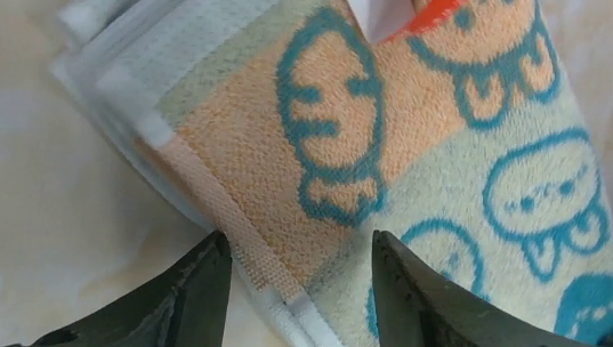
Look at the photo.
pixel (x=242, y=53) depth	0.134 m
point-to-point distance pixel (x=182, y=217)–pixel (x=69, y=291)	0.037 m
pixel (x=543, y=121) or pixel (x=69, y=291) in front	pixel (x=69, y=291)
